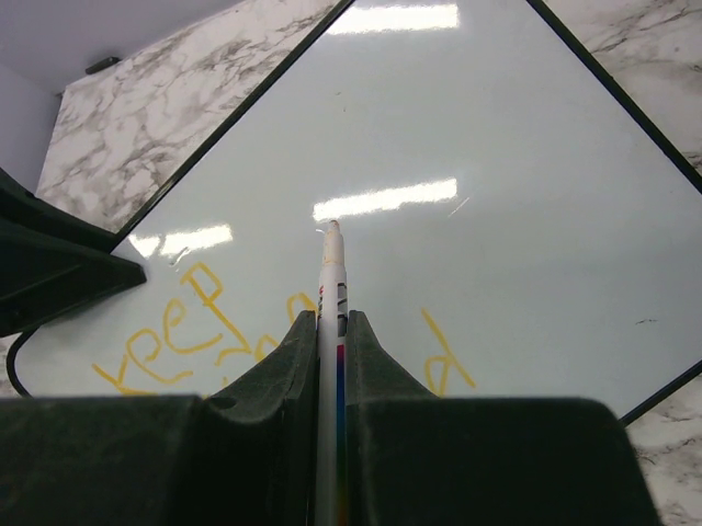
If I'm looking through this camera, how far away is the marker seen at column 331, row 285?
Looking through the camera, the marker seen at column 331, row 285 is about 15.1 cm away.
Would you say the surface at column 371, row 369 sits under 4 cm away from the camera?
No
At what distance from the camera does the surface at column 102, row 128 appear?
The surface at column 102, row 128 appears at a camera distance of 67.7 cm.
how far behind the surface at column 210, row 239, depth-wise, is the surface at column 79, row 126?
Relative to the surface at column 210, row 239, the surface at column 79, row 126 is further back by 43.8 cm.
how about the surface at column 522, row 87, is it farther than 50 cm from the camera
No
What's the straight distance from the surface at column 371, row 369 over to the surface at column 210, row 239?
The actual distance between the surface at column 371, row 369 and the surface at column 210, row 239 is close to 20.9 cm.
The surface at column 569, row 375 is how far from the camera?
The picture puts the surface at column 569, row 375 at a depth of 26.3 cm.
